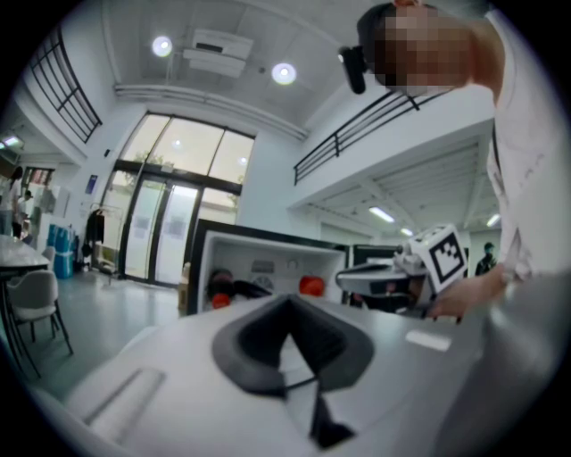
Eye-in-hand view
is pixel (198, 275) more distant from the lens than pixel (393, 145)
No.
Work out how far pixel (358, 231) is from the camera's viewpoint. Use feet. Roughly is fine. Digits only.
15
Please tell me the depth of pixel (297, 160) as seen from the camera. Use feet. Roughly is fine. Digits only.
12
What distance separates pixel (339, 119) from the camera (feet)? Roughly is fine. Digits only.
8
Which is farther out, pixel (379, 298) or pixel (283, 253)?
pixel (283, 253)
